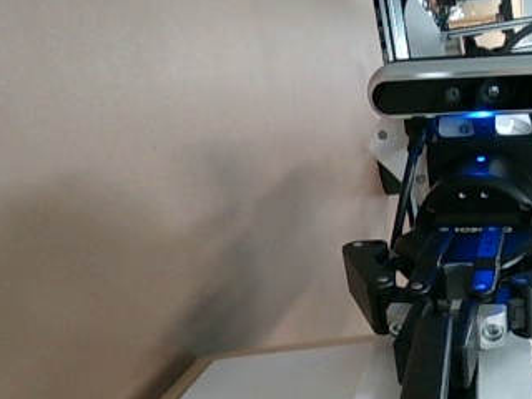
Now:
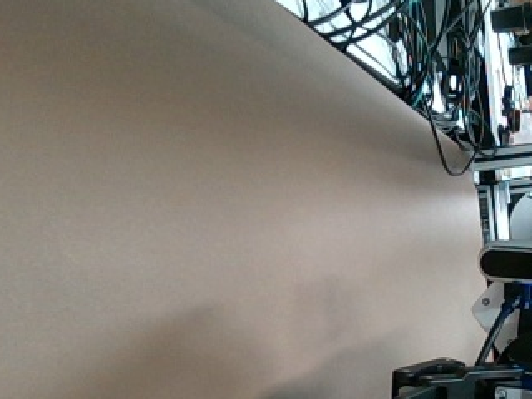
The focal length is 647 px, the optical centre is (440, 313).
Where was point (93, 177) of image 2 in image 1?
out of view
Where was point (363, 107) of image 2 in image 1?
out of view
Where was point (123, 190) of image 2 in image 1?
out of view
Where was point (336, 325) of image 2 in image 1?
out of view
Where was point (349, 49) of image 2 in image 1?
out of view
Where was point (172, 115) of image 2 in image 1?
out of view
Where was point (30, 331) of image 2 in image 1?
out of view
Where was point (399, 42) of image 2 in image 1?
out of view
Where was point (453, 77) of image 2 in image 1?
out of view
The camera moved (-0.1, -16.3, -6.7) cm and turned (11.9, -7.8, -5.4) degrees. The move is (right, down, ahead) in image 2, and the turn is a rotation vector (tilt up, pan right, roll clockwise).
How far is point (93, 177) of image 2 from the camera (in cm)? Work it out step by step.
Match in image 1: out of view, so can't triangulate
Depth ~ 29.5 cm
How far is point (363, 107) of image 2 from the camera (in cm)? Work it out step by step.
Match in image 1: out of view, so can't triangulate
Depth ~ 69.5 cm
